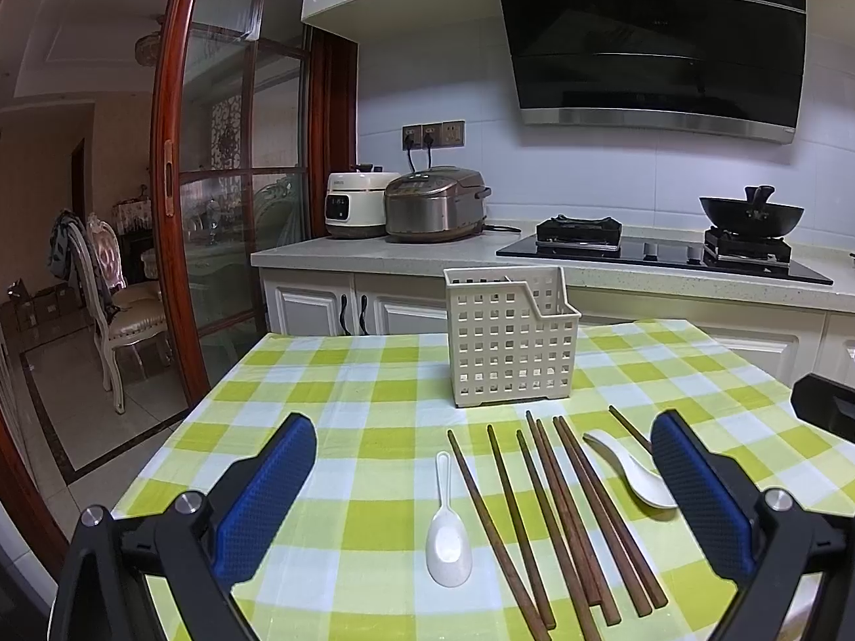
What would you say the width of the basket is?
Just about 14.4cm.
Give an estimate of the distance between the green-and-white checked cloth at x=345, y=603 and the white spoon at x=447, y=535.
The distance is about 9.0cm.
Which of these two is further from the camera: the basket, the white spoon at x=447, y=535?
The basket is more distant.
